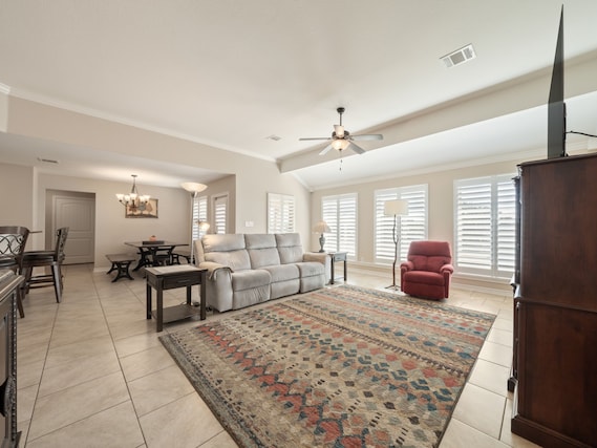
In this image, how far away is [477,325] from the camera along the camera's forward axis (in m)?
2.79

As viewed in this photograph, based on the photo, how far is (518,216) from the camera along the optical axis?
5.27ft

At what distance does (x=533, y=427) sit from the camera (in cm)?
127

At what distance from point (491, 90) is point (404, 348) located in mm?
3347

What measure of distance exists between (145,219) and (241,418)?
755 centimetres

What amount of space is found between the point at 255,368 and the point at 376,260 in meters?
4.44

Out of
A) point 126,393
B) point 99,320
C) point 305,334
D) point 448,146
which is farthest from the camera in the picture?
point 448,146

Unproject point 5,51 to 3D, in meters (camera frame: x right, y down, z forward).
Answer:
(-2.96, -1.75, 2.64)

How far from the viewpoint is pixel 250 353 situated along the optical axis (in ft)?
7.46

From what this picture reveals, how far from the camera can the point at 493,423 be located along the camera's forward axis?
1433mm

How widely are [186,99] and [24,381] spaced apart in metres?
3.33

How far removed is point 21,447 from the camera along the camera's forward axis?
1.36 meters

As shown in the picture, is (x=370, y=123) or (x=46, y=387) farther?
(x=370, y=123)

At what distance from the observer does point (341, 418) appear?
1493mm

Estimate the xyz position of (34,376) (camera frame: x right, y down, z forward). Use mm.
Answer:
(-2056, 1188, 2019)

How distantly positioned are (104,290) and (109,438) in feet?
13.8

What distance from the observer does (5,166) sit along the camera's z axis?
5.03 meters

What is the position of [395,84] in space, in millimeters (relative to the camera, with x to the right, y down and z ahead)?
(1211, -1736, 2977)

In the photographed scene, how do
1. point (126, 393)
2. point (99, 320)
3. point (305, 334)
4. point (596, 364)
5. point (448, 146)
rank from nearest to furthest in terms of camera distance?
1. point (596, 364)
2. point (126, 393)
3. point (305, 334)
4. point (99, 320)
5. point (448, 146)

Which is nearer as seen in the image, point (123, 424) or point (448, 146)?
point (123, 424)

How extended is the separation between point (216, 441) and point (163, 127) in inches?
183

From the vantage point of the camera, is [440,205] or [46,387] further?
[440,205]

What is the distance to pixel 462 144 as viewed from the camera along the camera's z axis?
12.9ft
